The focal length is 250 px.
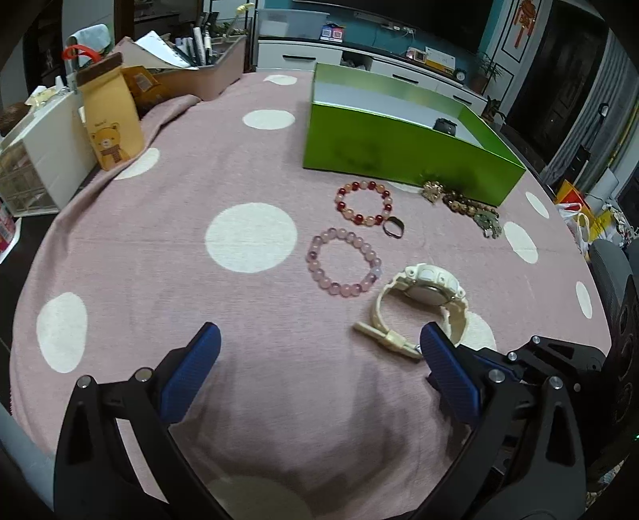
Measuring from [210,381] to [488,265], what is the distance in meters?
0.265

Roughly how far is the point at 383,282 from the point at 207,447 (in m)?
0.167

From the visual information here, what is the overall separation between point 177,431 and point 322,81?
453 millimetres

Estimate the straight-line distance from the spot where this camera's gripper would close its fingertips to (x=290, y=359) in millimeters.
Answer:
36

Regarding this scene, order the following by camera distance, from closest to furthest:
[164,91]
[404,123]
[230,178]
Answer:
[404,123]
[230,178]
[164,91]

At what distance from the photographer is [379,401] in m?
0.131

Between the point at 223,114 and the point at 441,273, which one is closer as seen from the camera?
the point at 441,273

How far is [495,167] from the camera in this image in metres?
0.222

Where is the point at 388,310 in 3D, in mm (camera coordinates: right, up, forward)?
(50, -41, 168)

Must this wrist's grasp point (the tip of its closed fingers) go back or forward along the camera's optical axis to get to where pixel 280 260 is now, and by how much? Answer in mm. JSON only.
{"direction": "forward", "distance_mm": 48}

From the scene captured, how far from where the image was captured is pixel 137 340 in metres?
0.124

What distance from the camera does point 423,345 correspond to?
10.7cm

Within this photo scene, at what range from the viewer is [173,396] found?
2.44 inches

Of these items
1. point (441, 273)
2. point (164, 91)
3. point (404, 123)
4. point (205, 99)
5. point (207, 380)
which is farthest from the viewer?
point (205, 99)

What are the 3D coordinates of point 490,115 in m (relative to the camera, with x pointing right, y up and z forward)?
(1.846, 1.482, 1.851)

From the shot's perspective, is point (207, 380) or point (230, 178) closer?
point (207, 380)

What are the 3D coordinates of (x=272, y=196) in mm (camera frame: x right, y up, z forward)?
(-42, 51, 214)

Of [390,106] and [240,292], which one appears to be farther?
[390,106]

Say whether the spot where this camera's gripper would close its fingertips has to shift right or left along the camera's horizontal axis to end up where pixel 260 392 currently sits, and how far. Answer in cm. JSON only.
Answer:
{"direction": "left", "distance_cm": 3.5}

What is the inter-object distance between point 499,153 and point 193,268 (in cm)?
40.0

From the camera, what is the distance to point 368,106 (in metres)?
0.361

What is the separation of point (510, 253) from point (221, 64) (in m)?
0.514

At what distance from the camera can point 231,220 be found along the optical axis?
0.193 m

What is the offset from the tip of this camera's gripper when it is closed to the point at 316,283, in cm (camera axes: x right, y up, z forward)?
(-0.2, 1.3, 4.2)

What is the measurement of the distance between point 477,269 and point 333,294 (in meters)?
0.150

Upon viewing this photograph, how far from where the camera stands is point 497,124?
200.7 centimetres

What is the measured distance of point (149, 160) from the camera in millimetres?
224
